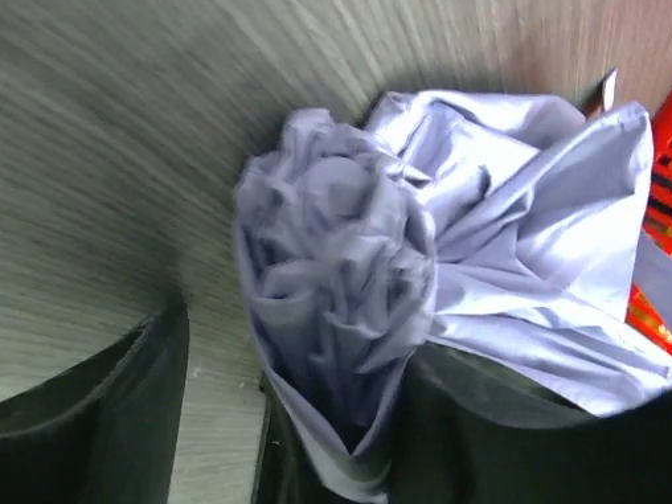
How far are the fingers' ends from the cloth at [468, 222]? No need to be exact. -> 3 inches.
